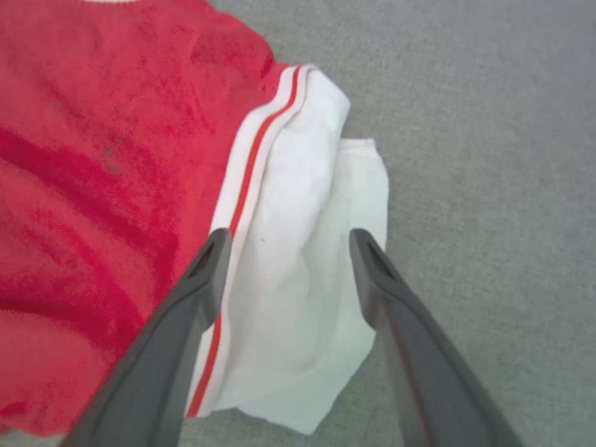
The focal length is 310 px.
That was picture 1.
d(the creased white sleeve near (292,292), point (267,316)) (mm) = 13
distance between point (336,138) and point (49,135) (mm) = 128
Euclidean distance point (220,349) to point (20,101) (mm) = 145
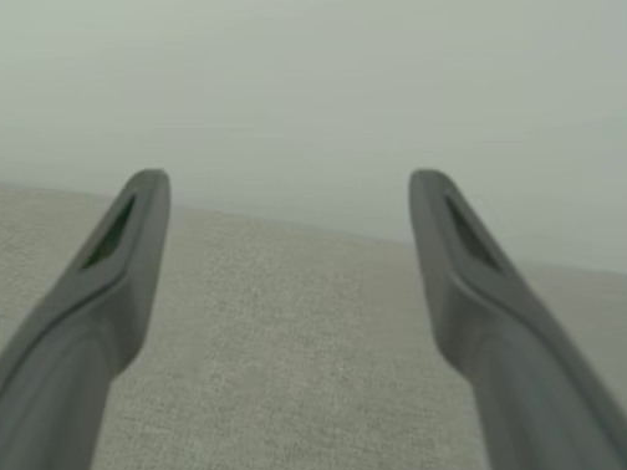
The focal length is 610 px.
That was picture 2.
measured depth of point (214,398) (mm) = 317
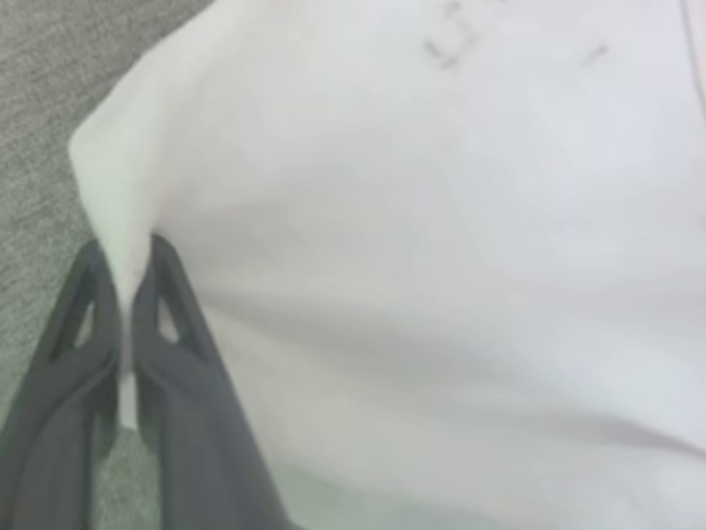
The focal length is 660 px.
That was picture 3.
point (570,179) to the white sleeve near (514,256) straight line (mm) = 15
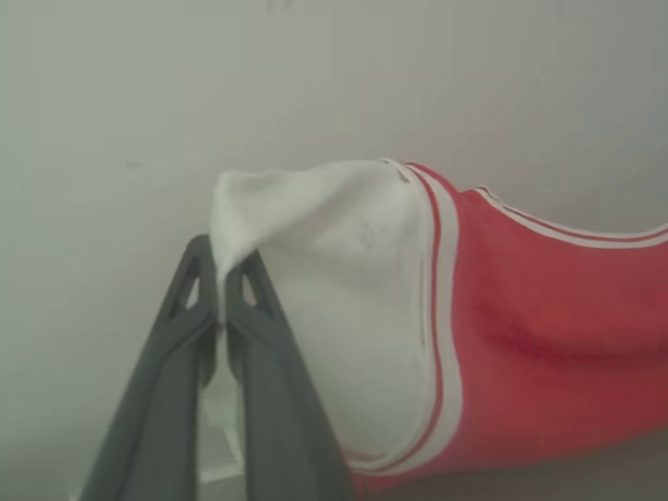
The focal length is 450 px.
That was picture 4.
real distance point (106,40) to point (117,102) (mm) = 38
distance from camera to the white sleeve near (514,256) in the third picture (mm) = 115
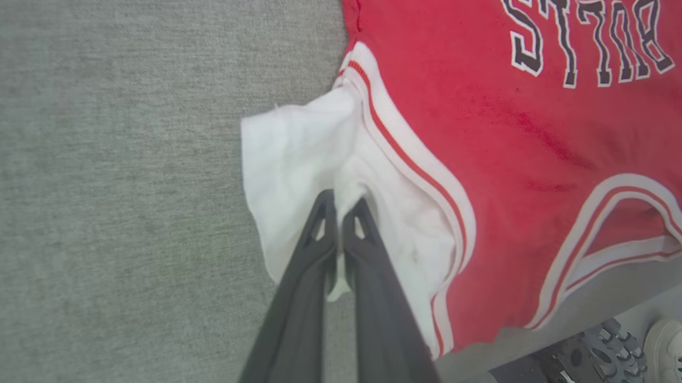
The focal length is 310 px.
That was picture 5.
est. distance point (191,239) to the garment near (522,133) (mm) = 176
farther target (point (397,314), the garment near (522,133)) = garment near (522,133)
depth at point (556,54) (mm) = 176
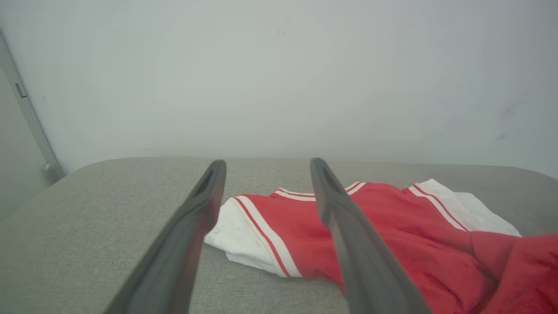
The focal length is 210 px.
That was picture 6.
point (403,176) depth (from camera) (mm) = 417
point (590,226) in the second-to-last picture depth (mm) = 174
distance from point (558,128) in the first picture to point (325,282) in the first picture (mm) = 166
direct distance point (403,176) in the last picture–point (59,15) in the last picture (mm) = 815
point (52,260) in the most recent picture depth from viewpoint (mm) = 219
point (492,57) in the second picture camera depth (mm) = 576
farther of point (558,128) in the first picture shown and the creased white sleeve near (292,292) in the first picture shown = point (558,128) in the first picture shown
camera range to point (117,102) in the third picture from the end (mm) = 257
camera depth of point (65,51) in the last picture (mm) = 475
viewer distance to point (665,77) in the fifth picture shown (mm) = 203
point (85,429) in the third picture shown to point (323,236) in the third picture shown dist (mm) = 52
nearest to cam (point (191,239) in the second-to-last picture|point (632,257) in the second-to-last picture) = point (191,239) in the second-to-last picture
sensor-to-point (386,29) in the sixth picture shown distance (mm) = 506
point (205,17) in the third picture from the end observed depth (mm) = 249
